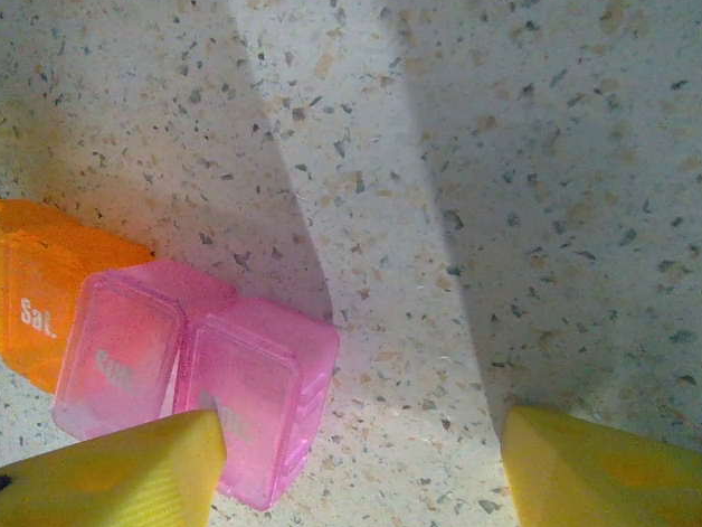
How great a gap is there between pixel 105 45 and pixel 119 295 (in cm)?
6.9

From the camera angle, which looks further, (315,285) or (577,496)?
(315,285)

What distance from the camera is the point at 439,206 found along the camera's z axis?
3.54 inches

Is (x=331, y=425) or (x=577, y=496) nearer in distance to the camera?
(x=577, y=496)

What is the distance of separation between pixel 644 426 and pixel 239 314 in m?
0.08

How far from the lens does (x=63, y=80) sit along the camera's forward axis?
0.12 metres

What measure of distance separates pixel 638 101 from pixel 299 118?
6.6 cm

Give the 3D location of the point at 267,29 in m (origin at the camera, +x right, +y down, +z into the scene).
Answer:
(-0.019, -0.052, 0.097)

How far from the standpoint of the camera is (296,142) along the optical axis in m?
0.10

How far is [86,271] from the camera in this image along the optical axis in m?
0.10

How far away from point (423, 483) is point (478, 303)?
0.05m

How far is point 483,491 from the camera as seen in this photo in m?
0.10

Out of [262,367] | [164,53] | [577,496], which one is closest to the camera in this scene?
[577,496]

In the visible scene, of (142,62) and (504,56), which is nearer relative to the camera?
(504,56)

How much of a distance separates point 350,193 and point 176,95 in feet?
0.17

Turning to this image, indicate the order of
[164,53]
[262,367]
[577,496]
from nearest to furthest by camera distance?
[577,496] < [262,367] < [164,53]

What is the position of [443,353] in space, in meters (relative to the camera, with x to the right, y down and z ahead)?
(0.020, 0.020, 0.095)

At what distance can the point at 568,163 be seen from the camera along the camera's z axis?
8.0 cm

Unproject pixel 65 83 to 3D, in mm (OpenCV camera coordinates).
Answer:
(-80, -51, 122)

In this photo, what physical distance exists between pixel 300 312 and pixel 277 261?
0.01m

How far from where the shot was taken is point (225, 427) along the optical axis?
9.1 centimetres

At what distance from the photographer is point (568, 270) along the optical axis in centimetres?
8.3

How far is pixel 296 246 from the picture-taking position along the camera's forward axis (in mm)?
104
